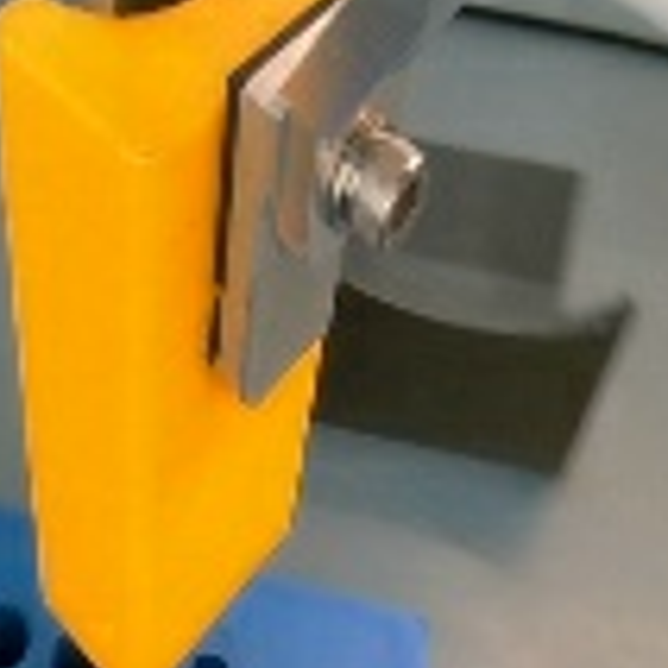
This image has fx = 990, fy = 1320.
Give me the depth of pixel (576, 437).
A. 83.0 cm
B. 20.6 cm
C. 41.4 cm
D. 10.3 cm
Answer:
C
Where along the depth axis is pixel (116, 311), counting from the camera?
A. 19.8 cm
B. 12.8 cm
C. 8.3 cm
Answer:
B
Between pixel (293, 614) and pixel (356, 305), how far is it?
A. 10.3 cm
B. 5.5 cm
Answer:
A
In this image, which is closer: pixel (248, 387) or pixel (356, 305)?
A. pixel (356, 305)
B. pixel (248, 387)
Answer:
B
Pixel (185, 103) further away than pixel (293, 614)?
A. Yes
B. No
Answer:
B
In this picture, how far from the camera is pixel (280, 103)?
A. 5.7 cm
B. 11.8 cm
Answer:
B
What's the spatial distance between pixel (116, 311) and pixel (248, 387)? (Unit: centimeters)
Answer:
2.1 cm
